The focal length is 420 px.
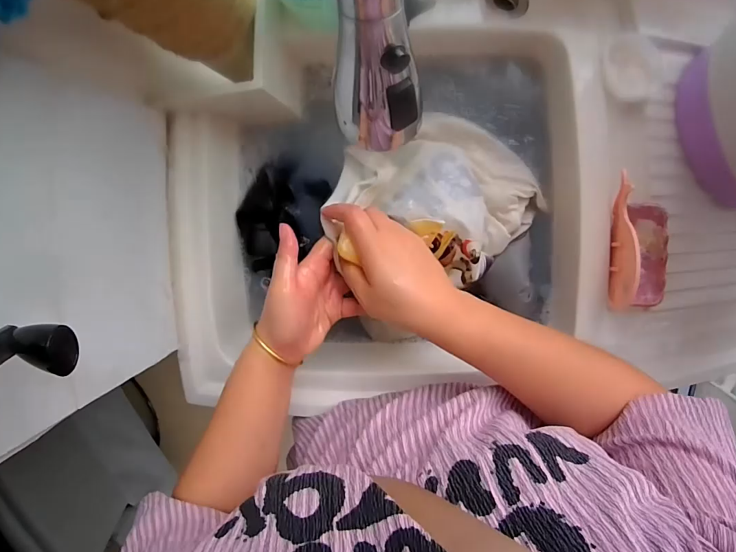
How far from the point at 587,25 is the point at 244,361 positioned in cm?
57.0

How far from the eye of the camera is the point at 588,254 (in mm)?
461

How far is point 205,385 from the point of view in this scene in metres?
0.54

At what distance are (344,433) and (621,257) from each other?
0.37 m

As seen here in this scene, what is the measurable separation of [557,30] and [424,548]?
54.8 centimetres

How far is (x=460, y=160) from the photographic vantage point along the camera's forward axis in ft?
1.63

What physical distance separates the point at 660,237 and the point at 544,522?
0.40 meters

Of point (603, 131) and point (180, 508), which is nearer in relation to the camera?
point (180, 508)

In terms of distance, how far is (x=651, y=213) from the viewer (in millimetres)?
433

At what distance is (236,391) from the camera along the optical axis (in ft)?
1.29

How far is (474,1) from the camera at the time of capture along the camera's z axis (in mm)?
431

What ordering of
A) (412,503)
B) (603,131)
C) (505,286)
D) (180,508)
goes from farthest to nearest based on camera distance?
(505,286)
(603,131)
(180,508)
(412,503)

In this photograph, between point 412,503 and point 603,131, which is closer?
point 412,503

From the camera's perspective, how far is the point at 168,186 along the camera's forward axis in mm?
481

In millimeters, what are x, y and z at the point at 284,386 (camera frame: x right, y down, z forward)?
(-83, 113, 412)

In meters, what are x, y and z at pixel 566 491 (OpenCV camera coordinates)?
(0.124, 0.139, 0.220)

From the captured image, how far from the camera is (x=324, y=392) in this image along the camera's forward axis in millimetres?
515

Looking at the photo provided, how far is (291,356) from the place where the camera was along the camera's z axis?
410 millimetres

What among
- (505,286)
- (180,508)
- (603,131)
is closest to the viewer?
(180,508)

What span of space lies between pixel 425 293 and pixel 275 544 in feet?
0.81

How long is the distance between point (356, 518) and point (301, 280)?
0.767 feet

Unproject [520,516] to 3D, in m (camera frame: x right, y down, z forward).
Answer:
(0.091, 0.147, 0.213)
